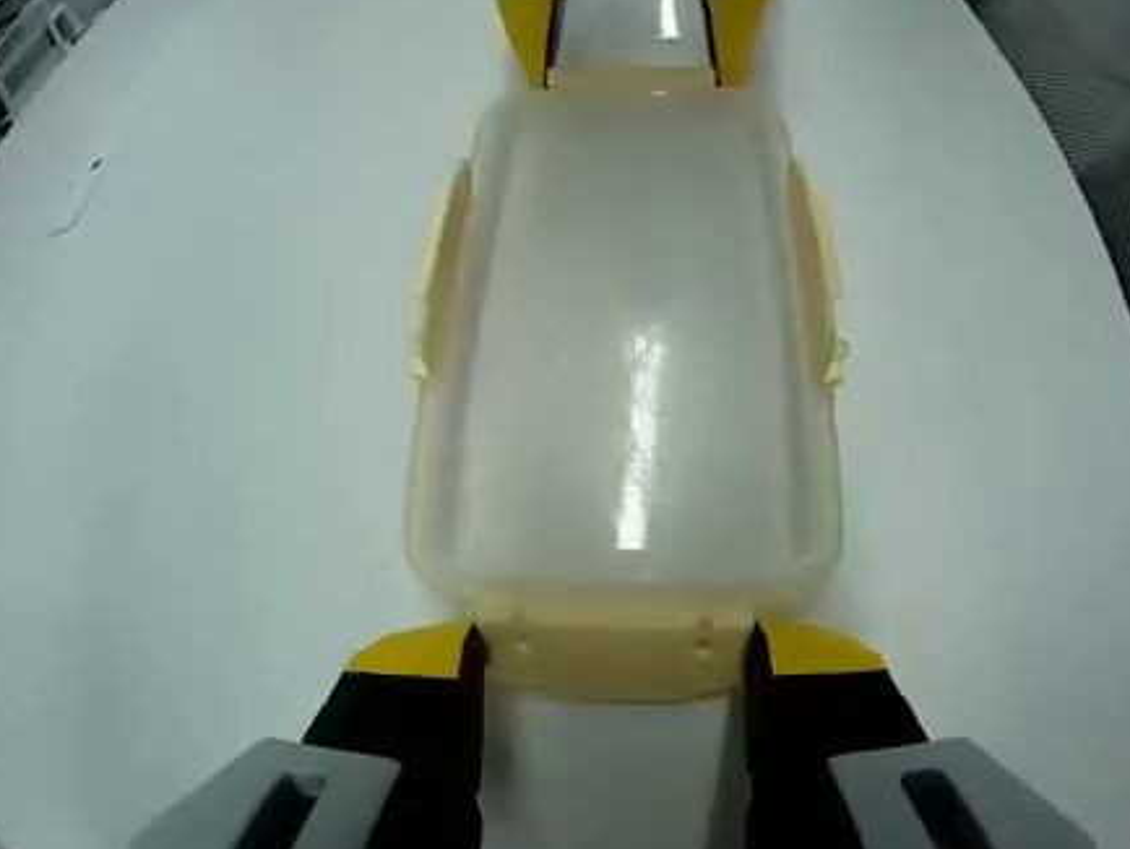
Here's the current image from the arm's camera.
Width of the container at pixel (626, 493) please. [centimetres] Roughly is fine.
roughly 11 cm
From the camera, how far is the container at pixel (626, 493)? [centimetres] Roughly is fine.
roughly 13 cm
